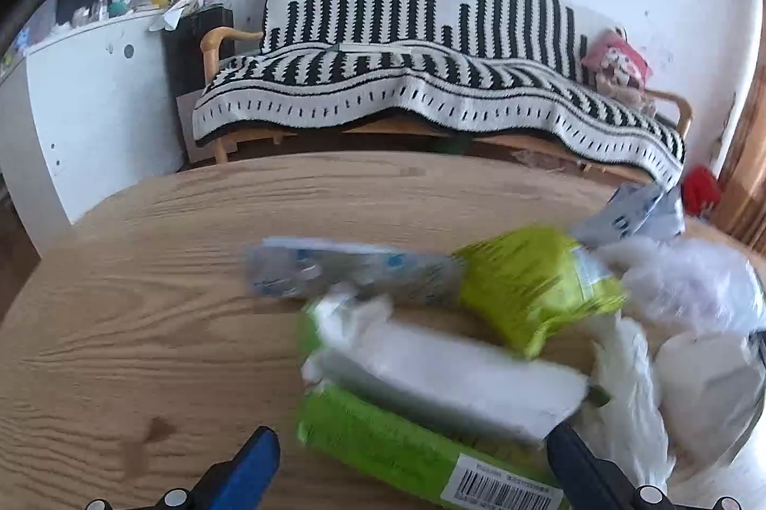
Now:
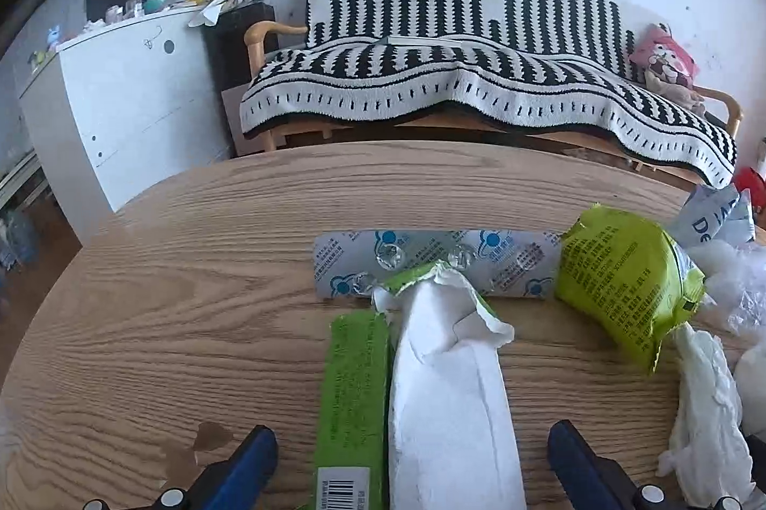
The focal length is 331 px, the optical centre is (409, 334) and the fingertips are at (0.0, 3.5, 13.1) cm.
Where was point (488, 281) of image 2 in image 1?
[395, 293]
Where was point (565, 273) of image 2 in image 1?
[469, 282]
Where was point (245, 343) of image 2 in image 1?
[188, 346]
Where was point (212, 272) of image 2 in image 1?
[160, 283]
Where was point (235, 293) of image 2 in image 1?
[180, 302]
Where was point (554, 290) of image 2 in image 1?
[458, 297]
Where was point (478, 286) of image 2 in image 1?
[386, 297]
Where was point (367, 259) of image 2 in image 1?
[291, 270]
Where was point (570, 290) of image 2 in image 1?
[472, 296]
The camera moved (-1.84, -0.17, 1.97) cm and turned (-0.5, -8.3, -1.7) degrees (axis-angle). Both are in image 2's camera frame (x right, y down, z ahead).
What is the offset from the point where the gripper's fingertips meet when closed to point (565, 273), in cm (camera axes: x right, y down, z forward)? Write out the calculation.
In image 1: (469, 282)
Lens distortion: too large to triangulate
Depth ≈ 13.6 cm
Right of the camera ≈ 7.0 cm
Down from the camera ≈ -2.7 cm
From the fingertips = (right, down, depth) - fingertips = (7.0, -2.7, 13.6) - (0.0, 3.5, 13.1) = (7.0, -6.2, 0.5) cm
Is that point where the fingertips would close? no
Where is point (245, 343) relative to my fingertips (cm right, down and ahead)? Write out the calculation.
In image 1: (188, 346)
Lens distortion: too large to triangulate
Depth ≈ 14.2 cm
Right of the camera ≈ -7.7 cm
Down from the camera ≈ 0.4 cm
From the fingertips = (right, down, depth) - fingertips = (-7.7, 0.4, 14.2) - (0.0, 3.5, 13.1) = (-7.7, -3.1, 1.1) cm
Is that point where the fingertips would close? no
